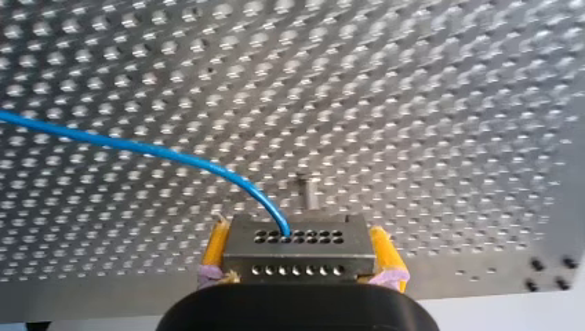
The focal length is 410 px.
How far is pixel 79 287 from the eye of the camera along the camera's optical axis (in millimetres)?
418

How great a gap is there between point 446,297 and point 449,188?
5.50 inches

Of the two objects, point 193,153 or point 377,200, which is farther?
point 377,200

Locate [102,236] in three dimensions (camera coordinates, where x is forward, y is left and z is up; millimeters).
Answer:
(379, 174, -54)

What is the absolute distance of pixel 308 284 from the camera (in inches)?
3.40

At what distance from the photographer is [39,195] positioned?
0.353 meters

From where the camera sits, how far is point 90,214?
365 millimetres

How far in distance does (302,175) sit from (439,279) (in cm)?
18.3

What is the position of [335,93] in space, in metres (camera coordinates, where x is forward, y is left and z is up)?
(0.299, -0.030, 0.061)

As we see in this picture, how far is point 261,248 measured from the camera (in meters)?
0.113

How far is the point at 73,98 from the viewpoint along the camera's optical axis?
303mm

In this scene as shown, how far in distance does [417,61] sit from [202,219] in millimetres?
219

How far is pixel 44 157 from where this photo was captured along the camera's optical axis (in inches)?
13.07

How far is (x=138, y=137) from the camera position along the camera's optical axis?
1.052 feet

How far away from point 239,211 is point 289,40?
154 mm

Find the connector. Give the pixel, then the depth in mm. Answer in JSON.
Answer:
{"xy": [297, 239], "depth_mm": 118}

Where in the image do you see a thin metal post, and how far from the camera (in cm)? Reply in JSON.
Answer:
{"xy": [311, 192], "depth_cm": 32.5}

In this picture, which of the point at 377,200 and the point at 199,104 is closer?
the point at 199,104

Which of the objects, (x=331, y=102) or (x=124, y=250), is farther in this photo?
(x=124, y=250)
